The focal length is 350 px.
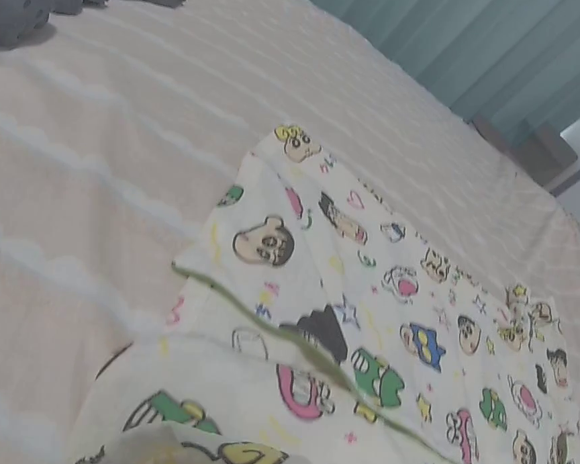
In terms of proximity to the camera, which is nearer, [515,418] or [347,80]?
[515,418]

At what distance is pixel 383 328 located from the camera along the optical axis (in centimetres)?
26.8

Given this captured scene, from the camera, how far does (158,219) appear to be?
22.4 cm

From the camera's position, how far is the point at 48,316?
148 millimetres

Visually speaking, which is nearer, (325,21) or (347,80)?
(347,80)

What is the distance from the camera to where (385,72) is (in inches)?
37.07

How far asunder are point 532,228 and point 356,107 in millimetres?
549

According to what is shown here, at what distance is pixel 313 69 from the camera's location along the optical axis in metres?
0.598

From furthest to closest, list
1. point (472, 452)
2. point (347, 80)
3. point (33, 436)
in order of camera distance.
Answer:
point (347, 80) > point (472, 452) > point (33, 436)

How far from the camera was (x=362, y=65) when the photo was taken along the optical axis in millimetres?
834

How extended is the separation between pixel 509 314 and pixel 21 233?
1.667ft

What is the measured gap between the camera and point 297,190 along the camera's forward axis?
0.316 m

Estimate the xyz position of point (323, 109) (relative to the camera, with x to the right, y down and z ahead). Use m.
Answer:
(0.047, -0.176, 0.498)

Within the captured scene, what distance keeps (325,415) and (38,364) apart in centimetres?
15.5

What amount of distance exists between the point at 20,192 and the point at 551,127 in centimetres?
199.4

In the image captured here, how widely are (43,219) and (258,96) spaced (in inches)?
11.71

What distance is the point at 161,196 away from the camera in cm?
23.8

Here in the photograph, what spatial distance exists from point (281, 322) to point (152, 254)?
0.090 metres

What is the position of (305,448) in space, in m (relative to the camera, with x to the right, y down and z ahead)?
(0.008, 0.113, 0.160)

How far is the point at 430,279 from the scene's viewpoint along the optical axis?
1.188 feet

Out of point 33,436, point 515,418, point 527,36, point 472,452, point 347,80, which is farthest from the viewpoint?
point 527,36

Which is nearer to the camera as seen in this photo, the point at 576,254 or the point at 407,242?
the point at 407,242

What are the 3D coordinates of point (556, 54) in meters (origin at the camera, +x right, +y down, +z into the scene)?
(1.160, -0.860, 1.291)
